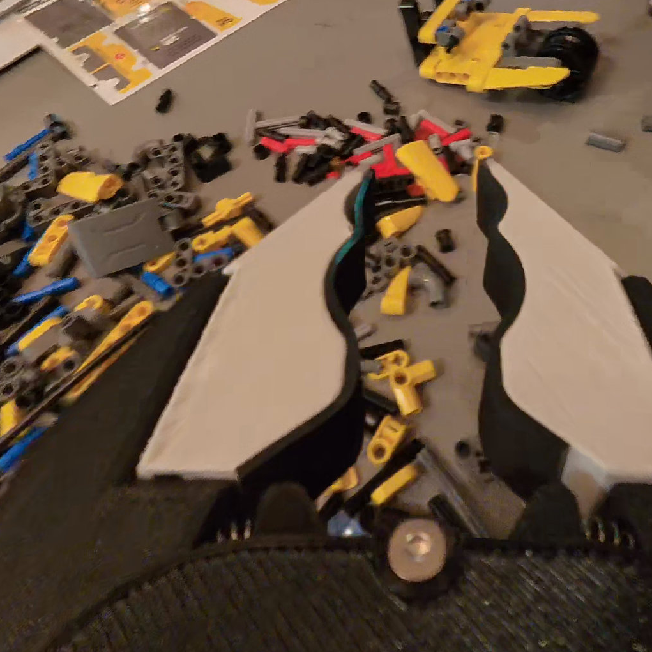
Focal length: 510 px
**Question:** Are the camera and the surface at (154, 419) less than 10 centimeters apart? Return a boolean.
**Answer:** True

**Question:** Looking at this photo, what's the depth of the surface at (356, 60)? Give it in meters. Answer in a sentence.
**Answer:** Relative to the camera, the surface at (356, 60) sits at a depth of 0.272 meters.

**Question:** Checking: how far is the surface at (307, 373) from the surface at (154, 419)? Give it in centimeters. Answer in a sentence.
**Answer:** Taking depth into account, the surface at (307, 373) and the surface at (154, 419) are 2.1 centimeters apart.

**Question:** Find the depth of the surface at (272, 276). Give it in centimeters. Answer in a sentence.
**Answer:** Measured from the camera, the surface at (272, 276) is 9.7 centimeters away.

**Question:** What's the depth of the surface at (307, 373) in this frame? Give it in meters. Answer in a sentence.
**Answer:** From where the picture was taken, the surface at (307, 373) is about 0.080 meters away.

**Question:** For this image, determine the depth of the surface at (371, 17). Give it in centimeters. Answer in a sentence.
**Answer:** The surface at (371, 17) sits 28.6 centimeters from the camera.

